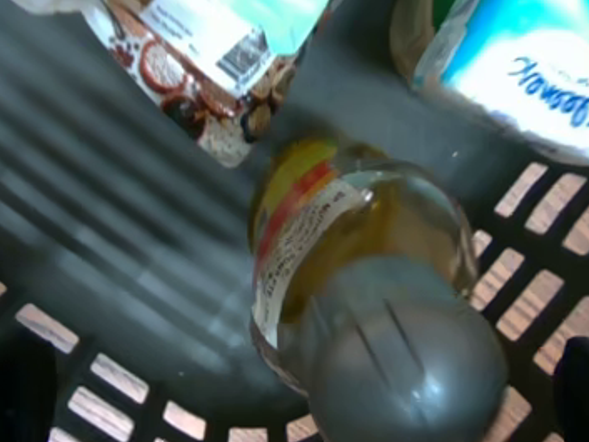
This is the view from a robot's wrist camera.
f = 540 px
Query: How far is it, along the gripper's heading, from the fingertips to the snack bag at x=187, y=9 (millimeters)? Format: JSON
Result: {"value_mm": 122}
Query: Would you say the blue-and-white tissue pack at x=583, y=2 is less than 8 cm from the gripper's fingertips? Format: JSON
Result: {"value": false}
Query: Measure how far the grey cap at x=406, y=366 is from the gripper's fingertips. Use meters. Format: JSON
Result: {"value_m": 0.026}
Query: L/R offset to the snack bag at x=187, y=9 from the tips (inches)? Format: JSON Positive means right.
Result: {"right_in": -1.5}
